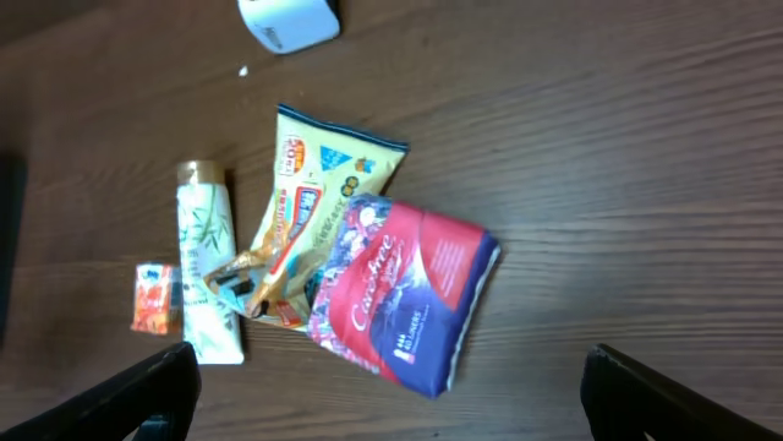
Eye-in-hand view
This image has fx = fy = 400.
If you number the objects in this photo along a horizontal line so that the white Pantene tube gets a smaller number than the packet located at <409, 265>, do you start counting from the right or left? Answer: Left.
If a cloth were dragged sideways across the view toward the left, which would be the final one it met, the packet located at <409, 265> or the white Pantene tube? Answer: The white Pantene tube.
